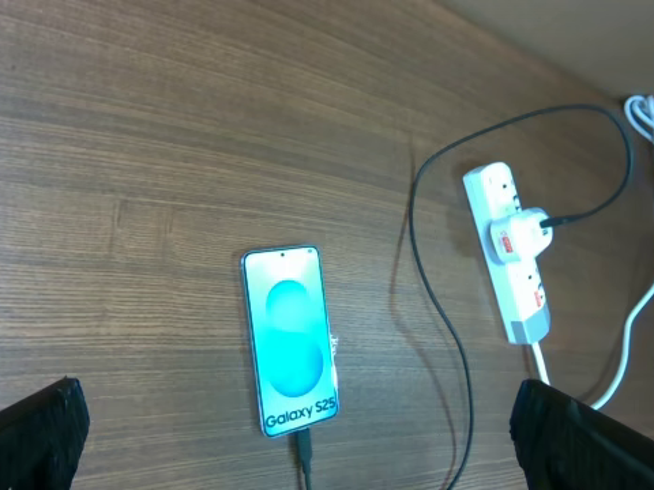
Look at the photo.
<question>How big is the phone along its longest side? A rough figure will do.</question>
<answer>It's 147 mm long.</answer>
